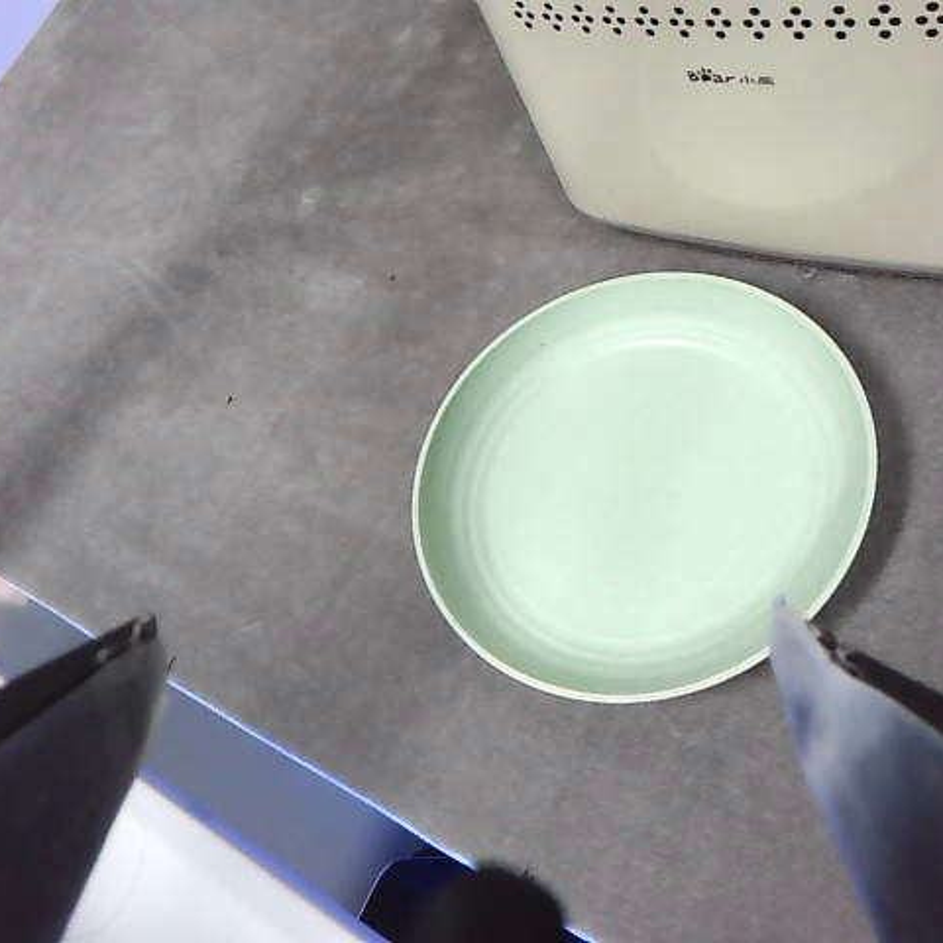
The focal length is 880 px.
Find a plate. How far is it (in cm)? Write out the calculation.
Position in the image: (647, 486)
Edges: (413, 488), (875, 488)
Size in the image = 875 - 413 = 462 px
Actual size ~ 19.4 cm
Depth = focal length * actual size / size in the image = 880 * 19.4 / 462 = 37.0 cm
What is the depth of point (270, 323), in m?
0.534
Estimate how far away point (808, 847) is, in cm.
31.3
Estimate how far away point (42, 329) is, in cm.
62.0
